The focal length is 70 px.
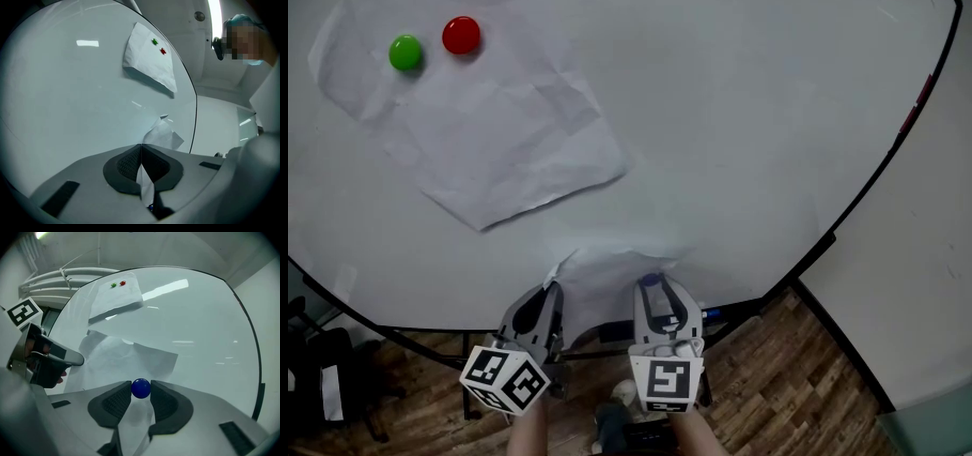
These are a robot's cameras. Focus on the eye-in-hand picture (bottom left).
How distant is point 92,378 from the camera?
145 millimetres

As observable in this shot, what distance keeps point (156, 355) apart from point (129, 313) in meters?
0.137

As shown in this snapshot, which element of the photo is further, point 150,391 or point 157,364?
point 157,364

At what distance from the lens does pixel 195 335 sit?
13.5cm

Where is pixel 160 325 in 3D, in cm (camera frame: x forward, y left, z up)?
(16.1, -4.8, 4.3)

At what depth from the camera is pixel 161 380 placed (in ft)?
0.389

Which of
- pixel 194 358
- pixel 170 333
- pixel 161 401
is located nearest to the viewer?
pixel 161 401

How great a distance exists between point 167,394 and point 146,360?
0.260 feet

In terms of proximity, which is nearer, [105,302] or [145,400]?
[145,400]

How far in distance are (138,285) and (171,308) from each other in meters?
0.177

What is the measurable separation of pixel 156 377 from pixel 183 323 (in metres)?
0.135

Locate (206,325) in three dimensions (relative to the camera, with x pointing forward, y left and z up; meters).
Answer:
(0.137, -0.162, 0.047)

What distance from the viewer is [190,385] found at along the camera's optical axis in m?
0.103

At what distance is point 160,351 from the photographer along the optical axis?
0.457 ft

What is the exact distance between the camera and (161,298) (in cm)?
19.3

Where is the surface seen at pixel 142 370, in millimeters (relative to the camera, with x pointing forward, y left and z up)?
(132, -4, -51)

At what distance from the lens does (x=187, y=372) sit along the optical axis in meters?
0.113

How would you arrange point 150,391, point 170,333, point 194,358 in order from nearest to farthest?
point 150,391 → point 194,358 → point 170,333

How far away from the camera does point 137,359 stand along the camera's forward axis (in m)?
0.141

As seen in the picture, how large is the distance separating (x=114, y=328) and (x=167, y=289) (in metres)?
0.217

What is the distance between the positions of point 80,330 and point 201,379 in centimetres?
37.6

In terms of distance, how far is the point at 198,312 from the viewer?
15.3 centimetres

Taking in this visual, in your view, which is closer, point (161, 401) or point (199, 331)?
point (161, 401)
